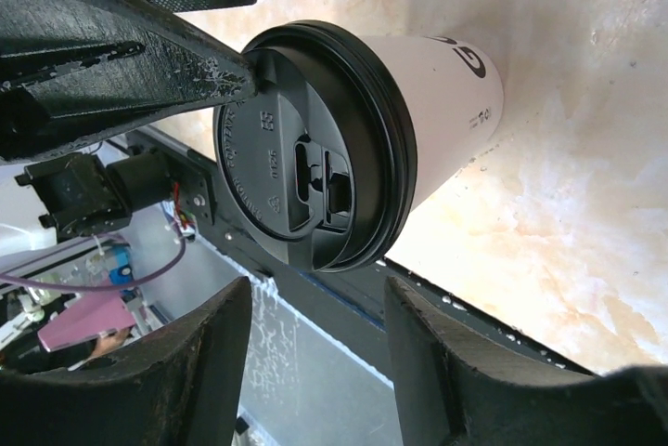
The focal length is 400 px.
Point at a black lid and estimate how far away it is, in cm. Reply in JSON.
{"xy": [315, 141], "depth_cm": 11.8}
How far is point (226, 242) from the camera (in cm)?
46.7
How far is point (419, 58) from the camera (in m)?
0.14
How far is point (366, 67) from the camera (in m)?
0.12
